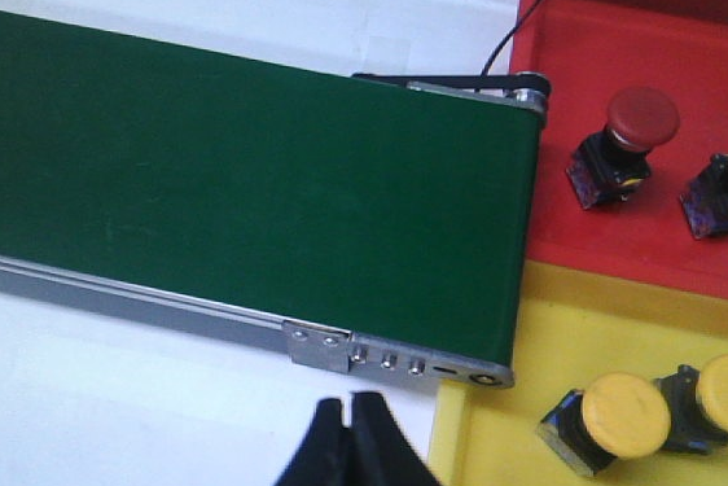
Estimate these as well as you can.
if the hand moves 340 mm straight ahead, does it still fall short of the yellow tray near <544, 363>
No.
if the hand moves 500 mm straight ahead, does it still fall short of the red tray near <691, 145>
No.
Is the red tray near <691, 145> to your left, gripper-wise?
No.
is the gripper right of the yellow tray near <544, 363>
No.
